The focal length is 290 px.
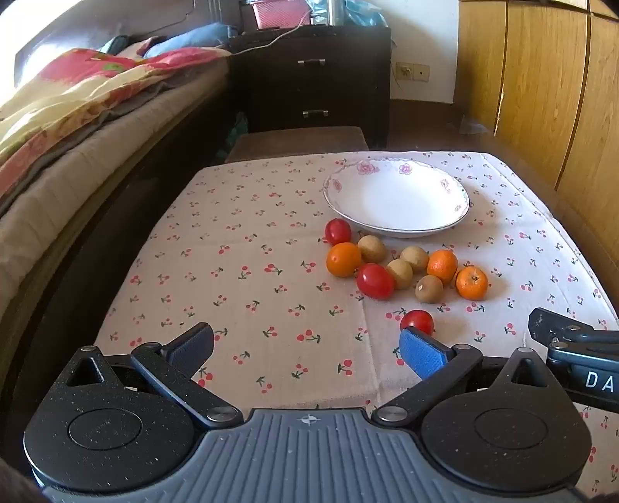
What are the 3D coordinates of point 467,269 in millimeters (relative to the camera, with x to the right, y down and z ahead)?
(151, 7, 248)

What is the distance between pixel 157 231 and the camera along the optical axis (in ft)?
1.18

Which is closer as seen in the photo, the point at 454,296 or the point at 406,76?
the point at 454,296

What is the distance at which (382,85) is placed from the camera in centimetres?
87.7

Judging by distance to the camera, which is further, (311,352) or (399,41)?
(399,41)

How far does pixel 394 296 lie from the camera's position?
0.865 ft

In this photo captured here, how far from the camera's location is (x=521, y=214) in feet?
1.08

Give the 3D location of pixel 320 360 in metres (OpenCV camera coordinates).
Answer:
(0.009, 0.079, 0.223)

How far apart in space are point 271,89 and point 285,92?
0.05 metres

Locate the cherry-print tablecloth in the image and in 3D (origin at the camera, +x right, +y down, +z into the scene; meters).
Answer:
(251, 271), at (-0.060, 0.009, 0.298)

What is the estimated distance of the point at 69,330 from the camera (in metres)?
0.22

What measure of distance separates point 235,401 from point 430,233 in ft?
0.79

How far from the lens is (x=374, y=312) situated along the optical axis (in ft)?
0.83

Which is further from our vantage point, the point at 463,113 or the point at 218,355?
the point at 463,113

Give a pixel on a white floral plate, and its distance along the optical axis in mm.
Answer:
(397,195), 376 mm

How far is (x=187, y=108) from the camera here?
56.2 centimetres

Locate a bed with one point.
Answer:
[57, 128]

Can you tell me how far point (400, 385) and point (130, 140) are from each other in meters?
0.47

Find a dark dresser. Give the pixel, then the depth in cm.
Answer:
(313, 85), 88.5 cm

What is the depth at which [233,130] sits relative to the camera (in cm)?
87.6

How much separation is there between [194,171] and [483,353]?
62.4cm
